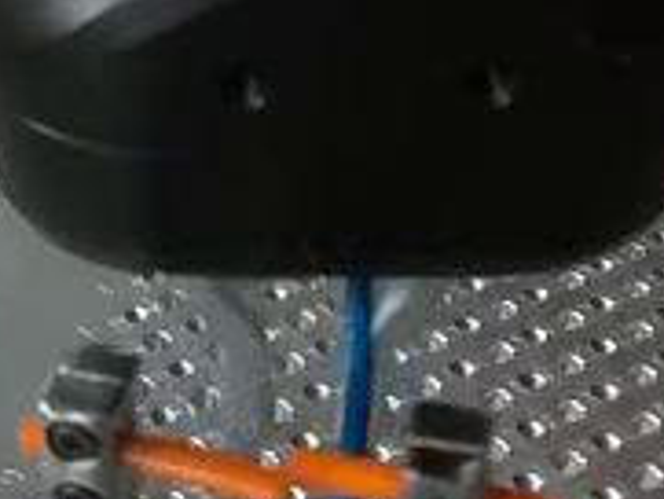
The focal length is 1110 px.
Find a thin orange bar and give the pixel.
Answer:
[218, 467]

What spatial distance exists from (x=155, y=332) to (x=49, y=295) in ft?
0.127

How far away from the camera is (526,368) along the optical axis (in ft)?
1.096

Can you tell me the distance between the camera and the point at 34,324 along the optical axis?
13.05 inches

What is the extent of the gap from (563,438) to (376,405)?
52 millimetres

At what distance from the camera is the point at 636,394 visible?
329mm

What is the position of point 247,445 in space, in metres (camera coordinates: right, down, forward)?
(-0.023, 0.053, 0.298)

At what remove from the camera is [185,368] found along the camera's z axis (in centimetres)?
32.1

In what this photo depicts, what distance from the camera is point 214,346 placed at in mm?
328

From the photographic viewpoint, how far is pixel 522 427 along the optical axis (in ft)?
1.042

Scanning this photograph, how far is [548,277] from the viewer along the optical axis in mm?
371

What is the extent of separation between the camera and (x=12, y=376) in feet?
1.031

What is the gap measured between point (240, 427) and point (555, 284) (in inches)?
4.79

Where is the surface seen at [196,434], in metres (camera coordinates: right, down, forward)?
(-0.037, 0.050, 0.298)

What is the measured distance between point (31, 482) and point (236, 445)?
2.19 inches
